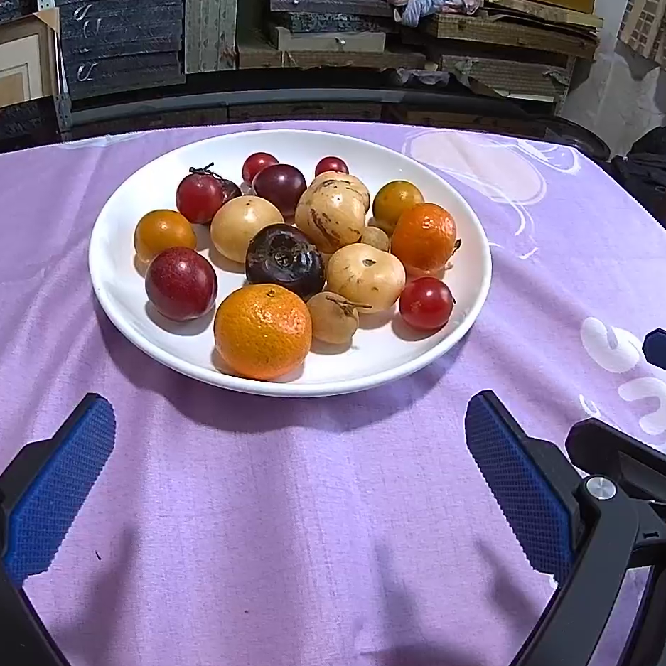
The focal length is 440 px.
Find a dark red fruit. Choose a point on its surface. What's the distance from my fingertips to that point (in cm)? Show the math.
Where the fingertips would meet: pixel (289, 385), depth ≈ 13.1 cm
Dark red fruit: pixel (425, 299), depth ≈ 22.9 cm
Ahead = object depth - fingertip depth = 22.9 - 13.1 = 9.8 cm
Right of the fingertips ≈ 7.3 cm
Down from the fingertips ≈ -1.9 cm
Total distance = √(ahead² + right² + down²) = √(9.8² + 7.3² + (-1.9)²) = 12.4 cm
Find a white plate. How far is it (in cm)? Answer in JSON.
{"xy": [386, 351], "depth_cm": 23.6}
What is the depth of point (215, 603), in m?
0.142
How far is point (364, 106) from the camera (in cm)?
141.7
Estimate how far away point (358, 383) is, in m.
0.190
